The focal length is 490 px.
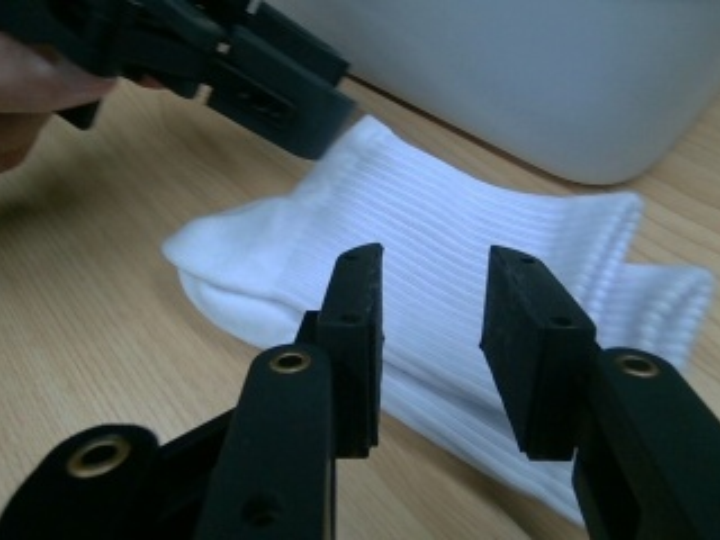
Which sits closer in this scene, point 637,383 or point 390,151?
point 637,383

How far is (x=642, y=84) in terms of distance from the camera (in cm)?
14.7

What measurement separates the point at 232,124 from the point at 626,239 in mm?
180

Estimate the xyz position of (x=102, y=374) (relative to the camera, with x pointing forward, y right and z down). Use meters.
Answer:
(0.168, -0.085, 0.035)

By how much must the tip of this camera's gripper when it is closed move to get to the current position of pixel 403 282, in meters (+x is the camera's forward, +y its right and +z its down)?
(0.059, -0.002, -0.002)

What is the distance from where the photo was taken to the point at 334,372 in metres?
0.077

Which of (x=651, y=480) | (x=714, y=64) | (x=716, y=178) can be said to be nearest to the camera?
(x=651, y=480)

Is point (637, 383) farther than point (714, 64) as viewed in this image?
No

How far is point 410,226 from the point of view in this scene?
18.0 cm

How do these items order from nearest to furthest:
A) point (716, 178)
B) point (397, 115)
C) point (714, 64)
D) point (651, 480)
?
point (651, 480)
point (714, 64)
point (716, 178)
point (397, 115)

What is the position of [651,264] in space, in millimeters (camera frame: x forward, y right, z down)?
(167, 104, -2)

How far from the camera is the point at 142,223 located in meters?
0.206

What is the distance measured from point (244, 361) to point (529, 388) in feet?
0.363

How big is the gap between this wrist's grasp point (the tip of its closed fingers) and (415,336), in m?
0.048

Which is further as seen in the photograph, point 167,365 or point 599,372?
point 167,365

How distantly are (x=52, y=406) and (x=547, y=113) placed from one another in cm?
19.3

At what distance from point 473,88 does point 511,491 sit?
144 mm

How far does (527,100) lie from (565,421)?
13.3cm

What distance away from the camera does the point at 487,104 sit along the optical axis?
0.621 feet

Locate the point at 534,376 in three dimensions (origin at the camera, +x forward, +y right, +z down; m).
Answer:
(0.074, 0.027, 0.016)

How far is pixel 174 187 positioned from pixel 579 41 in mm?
167

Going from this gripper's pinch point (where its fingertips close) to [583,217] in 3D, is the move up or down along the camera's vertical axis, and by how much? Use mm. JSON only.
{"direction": "up", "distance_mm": 25}

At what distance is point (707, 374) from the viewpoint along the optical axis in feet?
0.468

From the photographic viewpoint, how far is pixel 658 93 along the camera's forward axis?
150 mm

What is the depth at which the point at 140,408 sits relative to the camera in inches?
6.26

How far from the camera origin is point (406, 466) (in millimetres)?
139

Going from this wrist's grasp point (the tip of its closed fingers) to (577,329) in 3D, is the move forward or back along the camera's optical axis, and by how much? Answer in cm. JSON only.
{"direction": "back", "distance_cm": 4.1}
